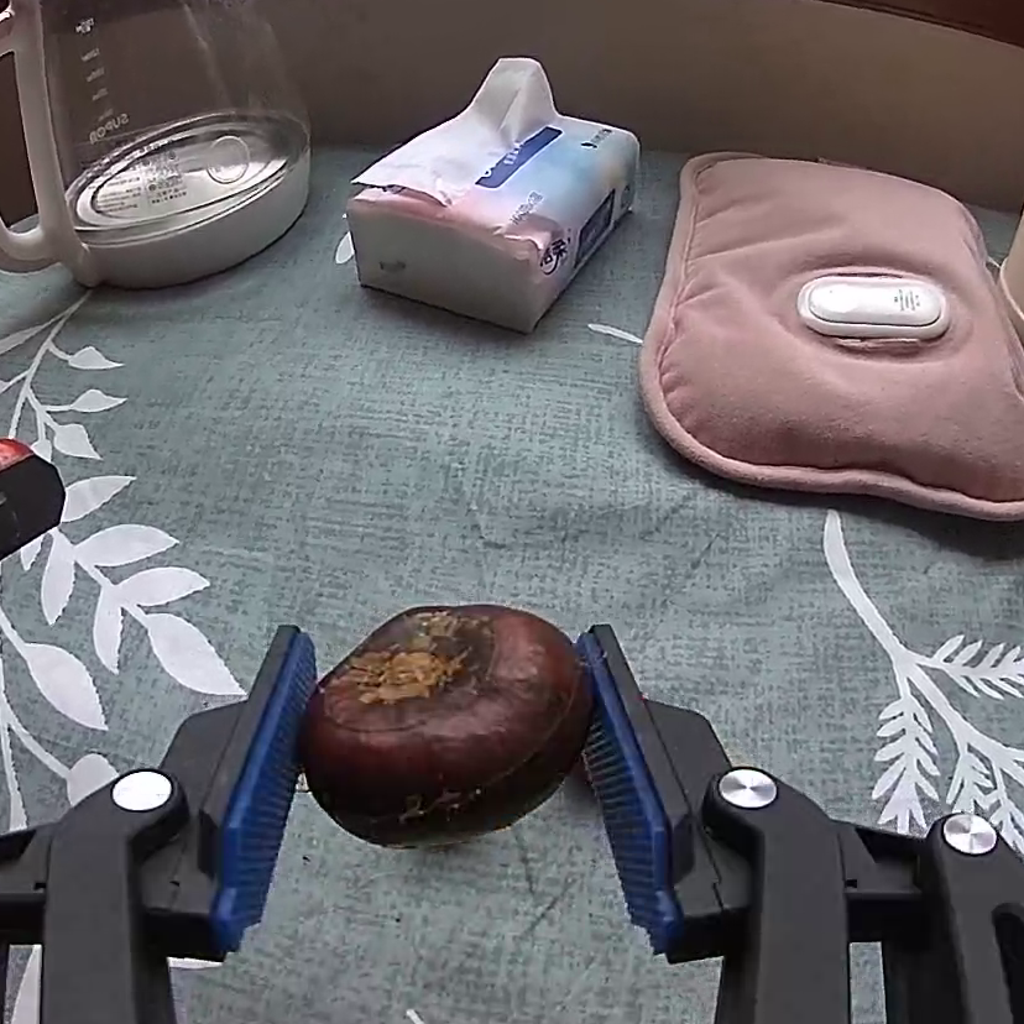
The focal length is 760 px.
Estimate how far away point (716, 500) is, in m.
0.235
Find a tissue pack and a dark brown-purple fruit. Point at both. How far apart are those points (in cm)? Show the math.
Tissue pack: pixel (497, 204), depth ≈ 29.6 cm
Dark brown-purple fruit: pixel (444, 724), depth ≈ 9.3 cm
Offset across the image ≈ 13.8 cm
Depth offset = 29.6 - 9.3 = 20.3 cm
Straight-line distance = √(offset across the image² + depth offset²) = √(13.8² + 20.3²) = 24.5 cm
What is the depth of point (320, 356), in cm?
30.4
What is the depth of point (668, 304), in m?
0.291
